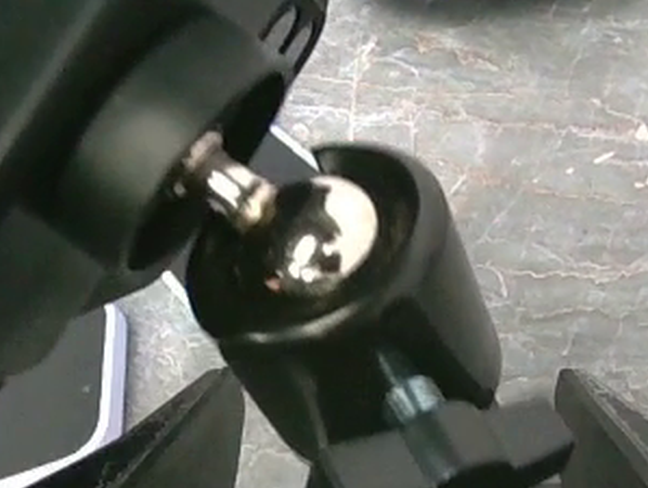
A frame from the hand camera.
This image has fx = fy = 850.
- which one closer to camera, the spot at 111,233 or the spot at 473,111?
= spot at 111,233
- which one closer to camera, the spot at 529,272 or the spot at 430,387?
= spot at 430,387
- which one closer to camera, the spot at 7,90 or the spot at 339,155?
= spot at 7,90
